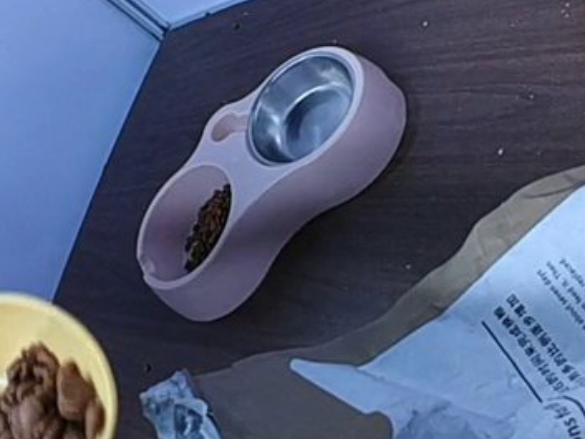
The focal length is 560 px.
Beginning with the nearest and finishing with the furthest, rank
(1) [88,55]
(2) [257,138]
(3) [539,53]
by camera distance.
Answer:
1. (3) [539,53]
2. (2) [257,138]
3. (1) [88,55]

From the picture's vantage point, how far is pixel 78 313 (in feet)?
2.219

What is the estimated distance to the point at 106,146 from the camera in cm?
86.7

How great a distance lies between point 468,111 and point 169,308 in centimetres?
34.8

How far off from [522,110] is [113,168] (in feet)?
1.891

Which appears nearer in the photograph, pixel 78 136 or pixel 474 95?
pixel 474 95

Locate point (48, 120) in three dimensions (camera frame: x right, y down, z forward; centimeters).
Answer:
(-36.8, -15.0, 78.8)

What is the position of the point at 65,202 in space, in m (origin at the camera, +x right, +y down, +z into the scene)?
(-0.345, -0.025, 0.810)

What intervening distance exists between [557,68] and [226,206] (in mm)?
317

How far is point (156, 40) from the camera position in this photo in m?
0.938

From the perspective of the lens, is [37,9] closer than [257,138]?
No

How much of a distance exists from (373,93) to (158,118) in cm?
39.5

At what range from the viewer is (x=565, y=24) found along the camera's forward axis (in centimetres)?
41.4

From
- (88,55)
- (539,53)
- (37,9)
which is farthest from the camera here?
(88,55)

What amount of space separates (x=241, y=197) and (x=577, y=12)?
334mm

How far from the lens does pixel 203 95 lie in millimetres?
714

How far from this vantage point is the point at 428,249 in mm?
412

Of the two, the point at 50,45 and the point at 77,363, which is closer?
the point at 77,363

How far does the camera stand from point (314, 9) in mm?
645

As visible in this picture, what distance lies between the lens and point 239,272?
0.492 metres

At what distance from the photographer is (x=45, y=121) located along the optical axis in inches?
30.92

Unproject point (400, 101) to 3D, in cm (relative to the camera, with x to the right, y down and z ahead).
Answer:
(9.5, -10.3, 48.2)

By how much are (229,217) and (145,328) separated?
0.590 feet
